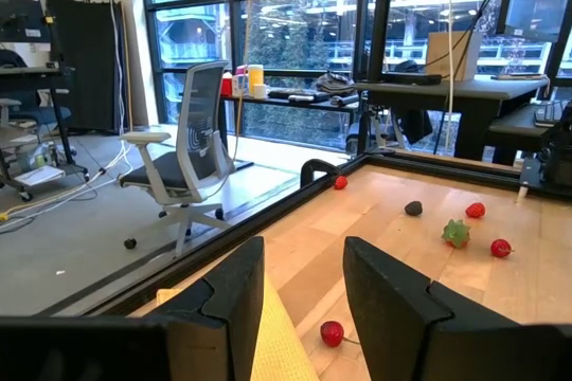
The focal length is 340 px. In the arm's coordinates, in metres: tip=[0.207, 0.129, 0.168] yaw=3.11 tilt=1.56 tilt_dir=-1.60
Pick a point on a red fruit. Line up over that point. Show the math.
Red fruit: pixel (332, 333)
Where the gripper would land: below the picture
Gap right in the picture ~ 0.046 m
Gap up in the picture ~ 0.152 m
Picture right, in the arm's axes = (cos(yaw), sin(yaw)) = (cos(3.11), sin(3.11)) = (-1.000, 0.032)
Picture up, in the arm's axes = (-sin(yaw), cos(yaw)) = (-0.032, -1.000)
Move = gap right * picture right + gap up * picture up = 0.046 * (-1.000, 0.032) + 0.152 * (-0.032, -1.000) = (-0.051, -0.151) m
Goal = tip + move = (0.207, 0.129) + (-0.051, -0.151) = (0.156, -0.022) m
Length of the move = sqrt((-0.051)**2 + (-0.151)**2) = 0.159 m
Lined up before moving (within 0.02 m)? 0.159 >= 0.02, so no
